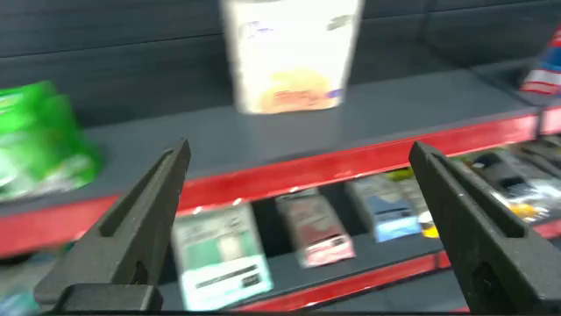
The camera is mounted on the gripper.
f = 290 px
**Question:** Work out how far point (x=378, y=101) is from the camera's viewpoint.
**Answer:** around 449 mm

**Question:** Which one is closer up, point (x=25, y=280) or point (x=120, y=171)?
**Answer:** point (x=120, y=171)

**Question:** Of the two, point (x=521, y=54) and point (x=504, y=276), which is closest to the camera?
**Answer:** point (x=504, y=276)

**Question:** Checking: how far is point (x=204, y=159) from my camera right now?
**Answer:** around 376 mm

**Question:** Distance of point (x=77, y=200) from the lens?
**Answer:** around 344 mm

